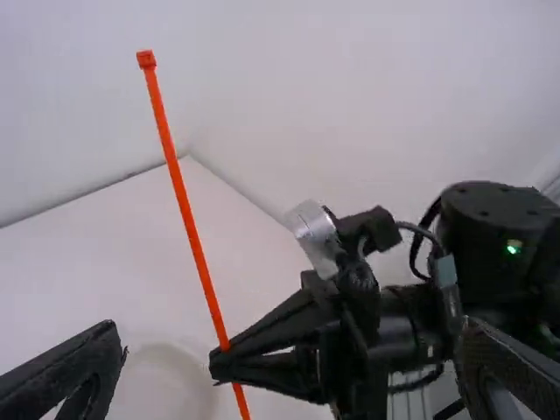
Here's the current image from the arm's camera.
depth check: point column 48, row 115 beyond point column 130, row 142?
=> no
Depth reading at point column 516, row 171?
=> approximately 798 millimeters
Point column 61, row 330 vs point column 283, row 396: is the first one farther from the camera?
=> no
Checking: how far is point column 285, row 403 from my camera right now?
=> approximately 543 millimeters
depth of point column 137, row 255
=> approximately 598 millimeters
